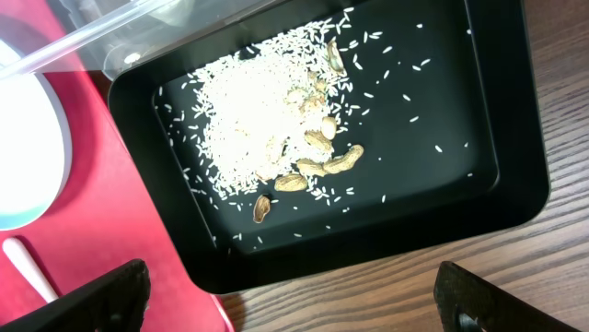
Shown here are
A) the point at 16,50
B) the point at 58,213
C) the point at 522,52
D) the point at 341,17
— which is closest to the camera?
the point at 522,52

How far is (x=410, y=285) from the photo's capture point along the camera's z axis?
0.872 feet

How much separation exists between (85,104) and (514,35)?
1.056 ft

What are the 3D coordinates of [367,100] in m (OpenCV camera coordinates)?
(0.057, -0.048, 0.225)

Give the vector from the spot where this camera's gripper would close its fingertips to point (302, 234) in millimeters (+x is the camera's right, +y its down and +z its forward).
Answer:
(9, 26, 167)

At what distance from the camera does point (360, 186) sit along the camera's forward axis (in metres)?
0.244

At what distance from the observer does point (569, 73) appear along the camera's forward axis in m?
0.207

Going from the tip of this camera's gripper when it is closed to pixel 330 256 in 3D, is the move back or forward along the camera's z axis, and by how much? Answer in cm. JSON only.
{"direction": "forward", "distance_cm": 14.5}

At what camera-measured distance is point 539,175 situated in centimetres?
19.5

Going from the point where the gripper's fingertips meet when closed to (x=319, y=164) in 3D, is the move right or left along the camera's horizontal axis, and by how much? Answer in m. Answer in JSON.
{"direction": "right", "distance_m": 0.023}

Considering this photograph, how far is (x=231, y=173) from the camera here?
0.833 ft

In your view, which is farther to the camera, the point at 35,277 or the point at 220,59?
the point at 35,277

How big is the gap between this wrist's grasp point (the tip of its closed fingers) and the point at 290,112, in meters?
0.157

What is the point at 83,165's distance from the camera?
27.0cm

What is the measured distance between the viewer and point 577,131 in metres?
0.216

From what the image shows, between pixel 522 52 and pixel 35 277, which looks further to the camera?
pixel 35 277

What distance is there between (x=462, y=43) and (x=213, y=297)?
0.296m

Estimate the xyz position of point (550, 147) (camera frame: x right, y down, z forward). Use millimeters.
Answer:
(194, -14, 221)

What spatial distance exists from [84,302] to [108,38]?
0.451 feet

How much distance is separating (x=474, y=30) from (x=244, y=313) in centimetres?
30.9

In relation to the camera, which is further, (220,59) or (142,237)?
(142,237)

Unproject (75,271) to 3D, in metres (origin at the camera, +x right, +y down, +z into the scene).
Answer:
(-0.222, 0.109, 0.304)

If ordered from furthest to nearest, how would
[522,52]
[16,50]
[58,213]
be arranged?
[58,213] → [16,50] → [522,52]

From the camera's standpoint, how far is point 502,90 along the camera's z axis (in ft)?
0.658

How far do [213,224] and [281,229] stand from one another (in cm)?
6.3

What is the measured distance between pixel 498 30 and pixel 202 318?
1.129 feet

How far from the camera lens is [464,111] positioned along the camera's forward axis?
0.720 ft
